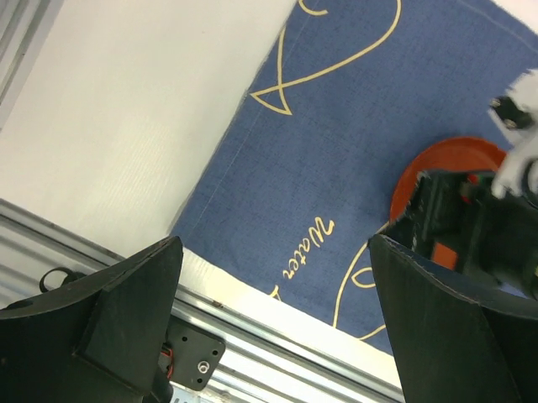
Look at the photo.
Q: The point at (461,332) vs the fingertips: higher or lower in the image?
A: lower
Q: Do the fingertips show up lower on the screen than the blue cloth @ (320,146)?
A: yes
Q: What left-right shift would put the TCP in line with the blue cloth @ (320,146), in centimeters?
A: right: 5.1 cm
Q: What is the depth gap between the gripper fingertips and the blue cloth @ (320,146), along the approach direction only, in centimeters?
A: 20.7 cm
